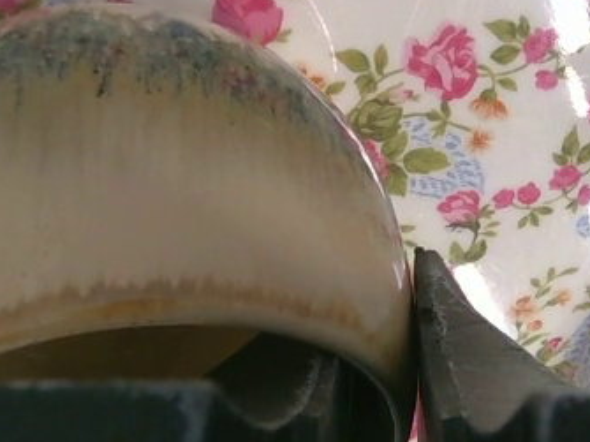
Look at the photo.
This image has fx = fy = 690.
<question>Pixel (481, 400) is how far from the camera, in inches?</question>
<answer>Estimated at 2.8 in.</answer>
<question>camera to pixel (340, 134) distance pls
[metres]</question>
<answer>Roughly 0.113 m from the viewpoint.</answer>
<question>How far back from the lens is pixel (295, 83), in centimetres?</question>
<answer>About 11.1 cm from the camera.</answer>
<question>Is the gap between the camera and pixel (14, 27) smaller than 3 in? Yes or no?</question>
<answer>No</answer>
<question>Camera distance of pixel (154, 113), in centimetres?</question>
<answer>Estimated at 9.0 cm.</answer>
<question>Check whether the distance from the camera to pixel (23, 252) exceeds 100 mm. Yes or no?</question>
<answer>No</answer>
